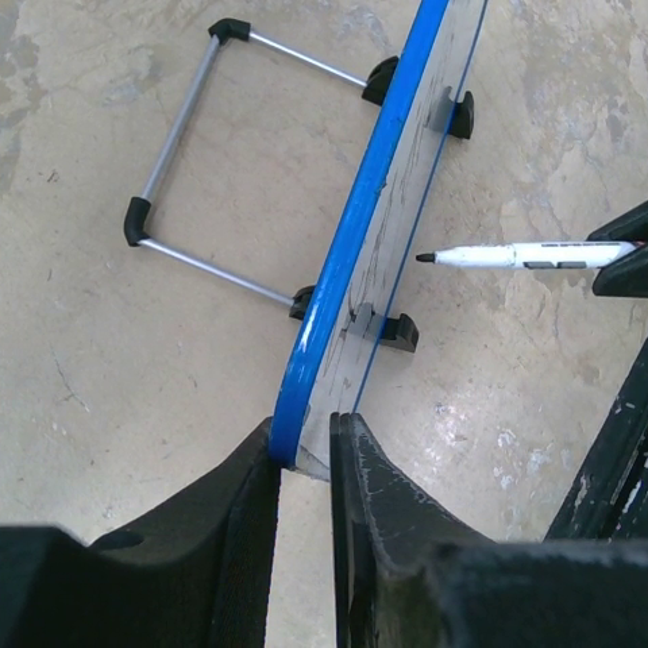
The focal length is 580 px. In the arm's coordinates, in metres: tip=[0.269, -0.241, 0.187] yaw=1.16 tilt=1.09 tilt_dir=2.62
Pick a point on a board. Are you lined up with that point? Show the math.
Board: at (346, 276)
Going straight down, the gripper lands at: (314, 424)
Error right in the image ≈ -0.002 m
Error up in the image ≈ 0.024 m
Image right, in the arm's axes = (cos(yaw), sin(yaw)) = (cos(1.16), sin(1.16)) = (0.399, 0.917)
Image up, in the arm's axes = (-sin(yaw), cos(yaw)) = (-0.917, 0.399)
Move = error right × image right + error up × image up = -0.002 × (0.399, 0.917) + 0.024 × (-0.917, 0.399) = (-0.023, 0.008) m
New position = tip + move = (0.269, -0.241) + (-0.023, 0.008) = (0.246, -0.233) m
Length of the move = √((-0.023)² + 0.008²) = 0.024 m
Lined up (within 0.02 m)? 0.024 ≥ 0.02, so no
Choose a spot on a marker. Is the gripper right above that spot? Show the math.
Marker: at (577, 255)
Going straight down, the gripper lands at: (314, 424)
Error right in the image ≈ 0.101 m
Error up in the image ≈ 0.065 m
Image right, in the arm's axes = (cos(yaw), sin(yaw)) = (cos(1.16), sin(1.16)) = (0.399, 0.917)
Image up, in the arm's axes = (-sin(yaw), cos(yaw)) = (-0.917, 0.399)
Move = error right × image right + error up × image up = 0.101 × (0.399, 0.917) + 0.065 × (-0.917, 0.399) = (-0.019, 0.119) m
New position = tip + move = (0.269, -0.241) + (-0.019, 0.119) = (0.250, -0.122) m
Length of the move = √((-0.019)² + 0.119²) = 0.121 m
Lined up (within 0.02 m)? 0.121 ≥ 0.02, so no
